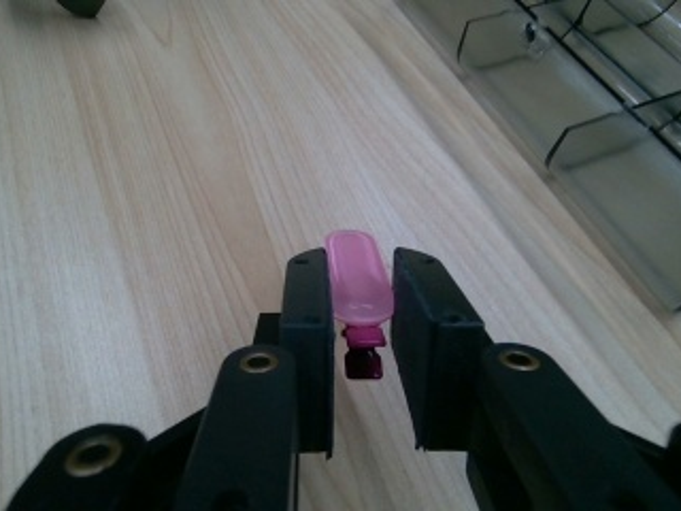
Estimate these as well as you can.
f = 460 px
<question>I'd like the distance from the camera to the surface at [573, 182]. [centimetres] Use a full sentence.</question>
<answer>The estimated depth of the surface at [573, 182] from the camera is 17.4 cm.</answer>
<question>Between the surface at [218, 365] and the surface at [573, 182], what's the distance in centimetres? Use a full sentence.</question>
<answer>A string stretched from the surface at [218, 365] to the surface at [573, 182] would measure 14.1 cm.</answer>
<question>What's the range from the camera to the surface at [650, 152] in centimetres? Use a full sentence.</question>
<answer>The camera's distance to the surface at [650, 152] comes out to 18.4 cm.</answer>
